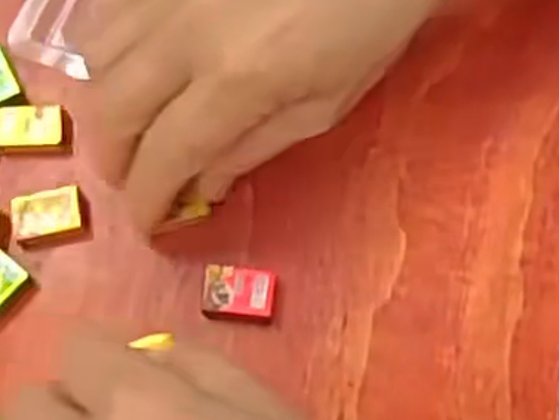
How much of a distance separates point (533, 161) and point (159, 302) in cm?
14.6

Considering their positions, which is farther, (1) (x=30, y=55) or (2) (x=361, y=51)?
(1) (x=30, y=55)

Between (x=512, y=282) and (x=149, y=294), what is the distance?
0.129 meters

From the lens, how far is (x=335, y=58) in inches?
10.59

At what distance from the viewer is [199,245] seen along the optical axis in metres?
0.323

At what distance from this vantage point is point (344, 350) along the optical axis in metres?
0.309

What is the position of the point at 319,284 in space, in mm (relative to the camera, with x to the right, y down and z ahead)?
(14, 26, 318)

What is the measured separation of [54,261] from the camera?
324 millimetres

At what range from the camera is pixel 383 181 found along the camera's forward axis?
1.077ft

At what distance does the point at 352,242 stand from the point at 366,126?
0.046 metres

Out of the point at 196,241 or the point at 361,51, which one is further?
the point at 196,241

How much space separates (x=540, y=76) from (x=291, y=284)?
0.412 feet

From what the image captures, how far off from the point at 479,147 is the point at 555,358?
81 mm

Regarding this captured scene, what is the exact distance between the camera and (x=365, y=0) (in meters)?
0.266

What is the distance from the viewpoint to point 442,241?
0.319m

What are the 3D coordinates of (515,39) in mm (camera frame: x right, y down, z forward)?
(92, -67, 344)

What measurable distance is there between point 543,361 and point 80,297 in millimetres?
163

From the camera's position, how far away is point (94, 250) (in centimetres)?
32.8

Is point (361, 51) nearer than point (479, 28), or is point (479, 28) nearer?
point (361, 51)

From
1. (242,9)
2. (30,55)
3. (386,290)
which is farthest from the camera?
(30,55)

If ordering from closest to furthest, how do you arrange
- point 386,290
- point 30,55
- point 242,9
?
point 242,9, point 386,290, point 30,55

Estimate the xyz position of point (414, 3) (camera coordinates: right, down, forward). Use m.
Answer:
(0.042, -0.064, 0.274)

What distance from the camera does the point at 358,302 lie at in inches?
12.38
